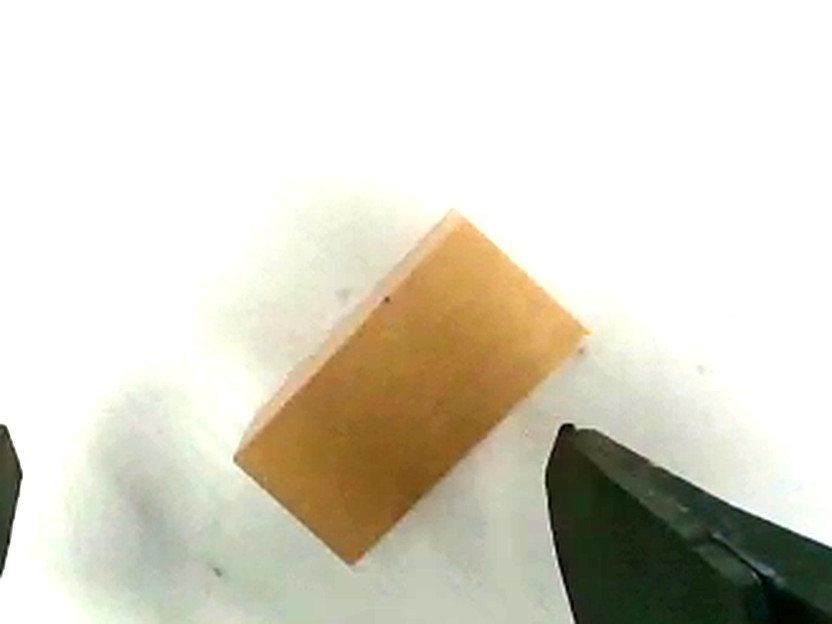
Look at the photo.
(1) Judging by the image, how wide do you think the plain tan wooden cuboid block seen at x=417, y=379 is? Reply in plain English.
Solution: Side to side, the width of the plain tan wooden cuboid block seen at x=417, y=379 is about 0.027m.
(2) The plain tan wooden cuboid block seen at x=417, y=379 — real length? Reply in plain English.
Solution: In the real world, the longest dimension of the plain tan wooden cuboid block seen at x=417, y=379 is about 0.052m.
